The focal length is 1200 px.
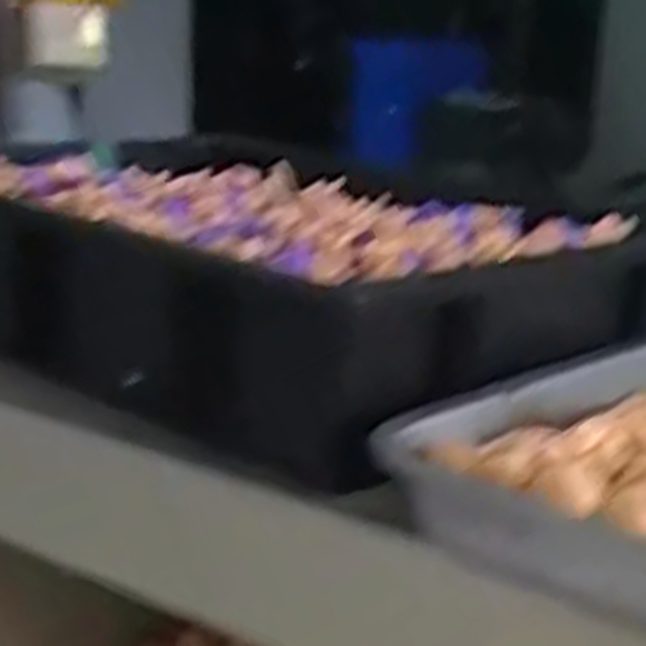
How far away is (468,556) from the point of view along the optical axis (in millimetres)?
429

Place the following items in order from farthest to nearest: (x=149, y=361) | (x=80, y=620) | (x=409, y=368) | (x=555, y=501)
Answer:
(x=80, y=620), (x=149, y=361), (x=409, y=368), (x=555, y=501)

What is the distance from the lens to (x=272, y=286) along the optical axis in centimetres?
49.7

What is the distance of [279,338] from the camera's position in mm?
512

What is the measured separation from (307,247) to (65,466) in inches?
6.53

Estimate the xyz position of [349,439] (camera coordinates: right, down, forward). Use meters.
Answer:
(0.011, 0.048, 0.489)

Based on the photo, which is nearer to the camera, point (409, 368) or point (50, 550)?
point (409, 368)

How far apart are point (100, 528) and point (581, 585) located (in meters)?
0.247

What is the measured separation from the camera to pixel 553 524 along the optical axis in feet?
1.287

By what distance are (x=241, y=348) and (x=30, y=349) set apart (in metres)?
0.148

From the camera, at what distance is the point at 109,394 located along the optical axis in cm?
58.8

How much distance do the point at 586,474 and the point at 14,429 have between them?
0.313 m

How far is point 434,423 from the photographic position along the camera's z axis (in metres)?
0.470

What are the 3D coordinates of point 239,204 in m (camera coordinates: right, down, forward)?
(-0.055, -0.079, 0.816)

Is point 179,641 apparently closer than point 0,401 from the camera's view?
No

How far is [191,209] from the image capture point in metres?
0.802

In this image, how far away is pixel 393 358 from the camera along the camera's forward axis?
18.86 inches

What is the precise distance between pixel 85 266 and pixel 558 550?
280 millimetres

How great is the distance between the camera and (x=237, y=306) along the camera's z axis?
510mm

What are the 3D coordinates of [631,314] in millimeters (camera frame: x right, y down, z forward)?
(162, -4, 622)

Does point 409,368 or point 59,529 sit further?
point 59,529

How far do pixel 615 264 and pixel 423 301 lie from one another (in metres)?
0.158

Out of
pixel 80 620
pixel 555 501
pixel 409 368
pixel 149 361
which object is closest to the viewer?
pixel 555 501
